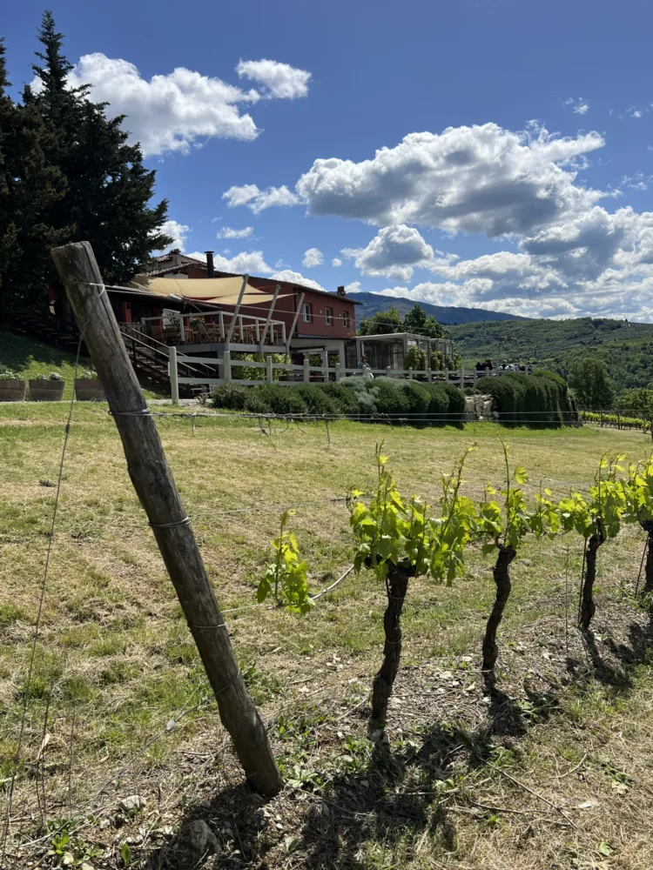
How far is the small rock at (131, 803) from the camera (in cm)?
273.6
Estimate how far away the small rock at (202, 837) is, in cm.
256.6
